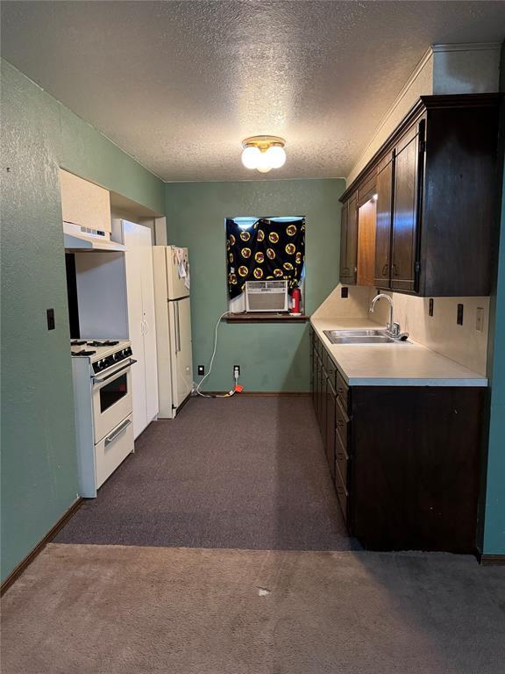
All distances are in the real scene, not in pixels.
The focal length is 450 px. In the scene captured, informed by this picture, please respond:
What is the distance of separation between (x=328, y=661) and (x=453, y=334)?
1.71 m

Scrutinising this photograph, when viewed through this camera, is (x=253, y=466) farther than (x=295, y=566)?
Yes

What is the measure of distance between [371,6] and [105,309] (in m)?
2.68

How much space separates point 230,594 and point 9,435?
1.25m

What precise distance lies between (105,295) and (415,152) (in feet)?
8.05

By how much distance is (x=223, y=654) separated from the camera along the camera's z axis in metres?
1.70

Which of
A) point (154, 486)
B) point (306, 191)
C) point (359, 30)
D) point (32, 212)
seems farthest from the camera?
point (306, 191)

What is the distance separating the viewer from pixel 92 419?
9.36ft

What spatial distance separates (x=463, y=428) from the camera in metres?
2.18

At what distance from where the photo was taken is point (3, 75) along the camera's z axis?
212 centimetres

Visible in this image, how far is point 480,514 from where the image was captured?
2.21 meters

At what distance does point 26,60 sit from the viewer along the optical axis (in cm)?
213

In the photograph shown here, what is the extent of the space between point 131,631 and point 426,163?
238 cm

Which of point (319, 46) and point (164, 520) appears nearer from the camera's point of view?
point (319, 46)

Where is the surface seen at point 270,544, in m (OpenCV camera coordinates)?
(0.10, 1.10, 2.40)

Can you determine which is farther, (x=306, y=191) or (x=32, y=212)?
(x=306, y=191)

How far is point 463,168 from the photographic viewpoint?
2.07 m

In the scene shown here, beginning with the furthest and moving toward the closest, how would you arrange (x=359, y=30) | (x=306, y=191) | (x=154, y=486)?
(x=306, y=191) → (x=154, y=486) → (x=359, y=30)

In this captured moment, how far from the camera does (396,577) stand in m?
2.12

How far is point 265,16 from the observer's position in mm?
1797

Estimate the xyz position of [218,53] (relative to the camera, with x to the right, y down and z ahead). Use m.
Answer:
(-0.16, -1.31, 2.10)

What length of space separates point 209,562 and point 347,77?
8.48 feet

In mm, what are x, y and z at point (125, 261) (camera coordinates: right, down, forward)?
(-993, -594, 3547)
